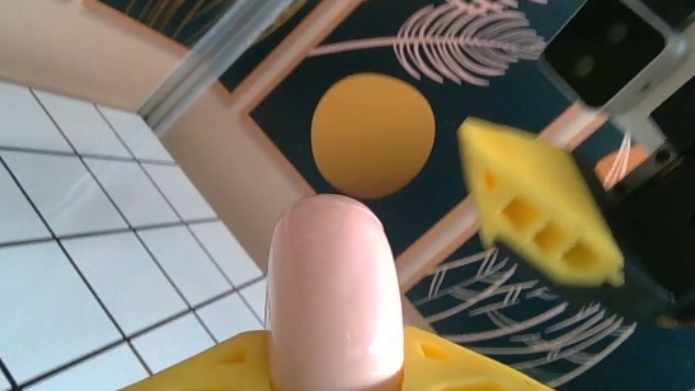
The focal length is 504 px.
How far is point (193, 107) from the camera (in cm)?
79.0
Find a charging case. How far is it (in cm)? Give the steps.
Position in the image: (333, 324)
Opposite edges: (269, 334), (402, 334)
Size in pixels = 402 - 269 = 133 px
Real size ~ 2.0 cm
Distance = focal length * real size / size in pixels = 504 * 2.0 / 133 = 7.6 cm
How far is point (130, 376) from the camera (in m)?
0.358
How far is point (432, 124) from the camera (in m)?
0.697
